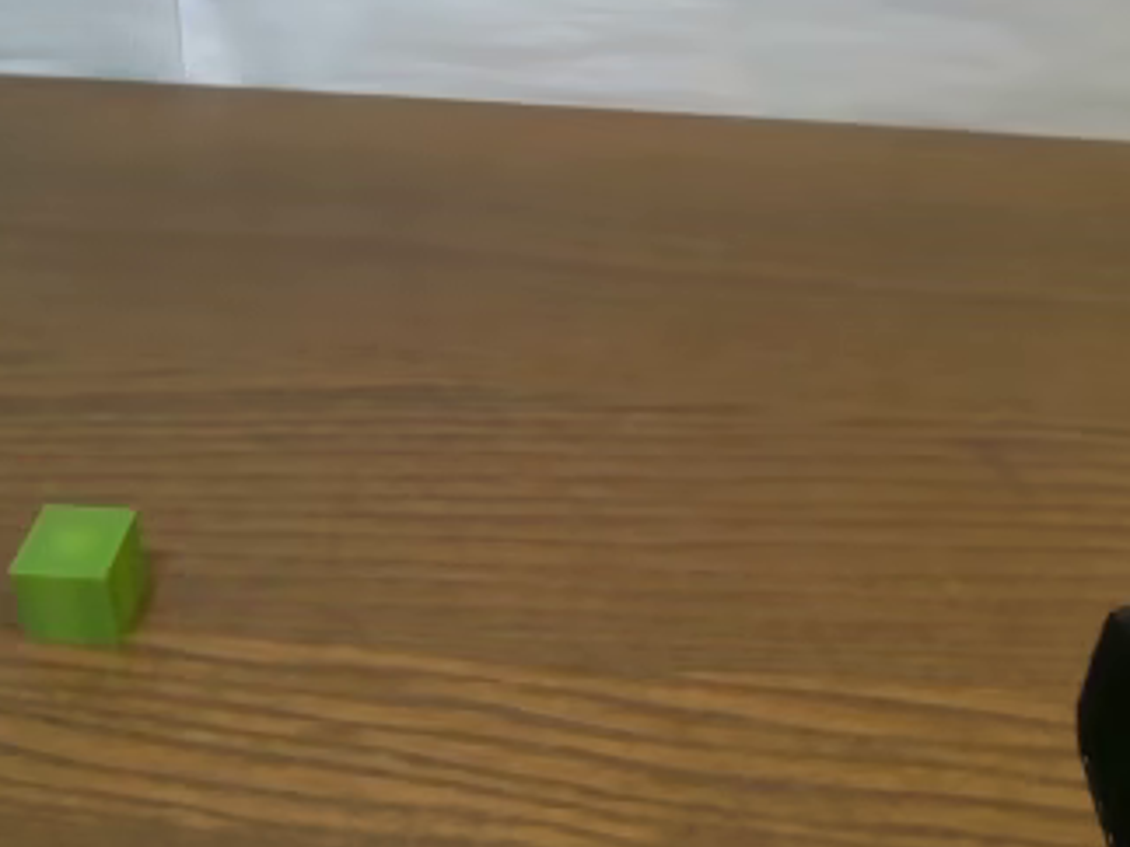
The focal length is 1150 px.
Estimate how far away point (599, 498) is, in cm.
37.4
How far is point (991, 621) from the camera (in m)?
0.334
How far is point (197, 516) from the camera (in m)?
0.359
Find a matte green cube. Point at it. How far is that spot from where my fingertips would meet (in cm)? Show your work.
Where the fingertips would meet: at (519, 665), depth ~ 9.9 cm
Matte green cube: at (82, 565), depth ~ 30.4 cm
Forward = object depth - fingertip depth = 30.4 - 9.9 = 20.5 cm
Right of the fingertips ~ -11.6 cm
Down from the fingertips ~ 3.6 cm
Distance = sqrt(forward**2 + right**2 + down**2) = sqrt(20.5**2 + (-11.6)**2 + 3.6**2) = 23.8 cm
